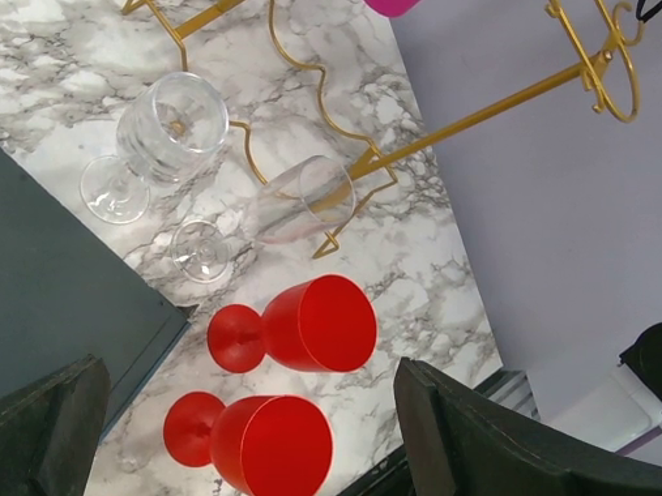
how far in front of the tool tip is the gold rack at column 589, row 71, along the approach
Roughly is fine.
=> The gold rack: 28cm.
In which lateral direction, left or right, does the gold rack sit relative to the gripper?
=> I'm going with right.
